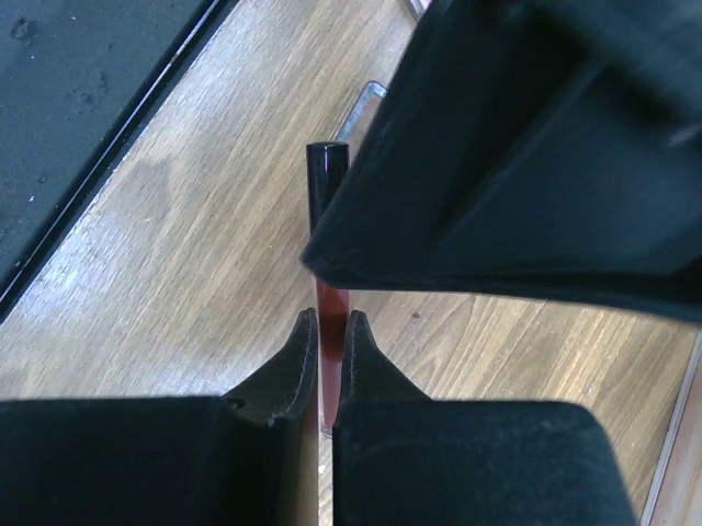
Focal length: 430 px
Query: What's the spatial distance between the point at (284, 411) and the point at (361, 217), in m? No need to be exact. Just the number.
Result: 0.05
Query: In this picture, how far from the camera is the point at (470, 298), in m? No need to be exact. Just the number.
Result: 0.25
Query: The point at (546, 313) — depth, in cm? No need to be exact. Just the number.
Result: 26
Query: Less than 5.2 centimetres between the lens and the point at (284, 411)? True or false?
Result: False
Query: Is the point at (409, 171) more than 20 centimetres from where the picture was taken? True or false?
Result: False
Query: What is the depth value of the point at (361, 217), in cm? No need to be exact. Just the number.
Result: 10
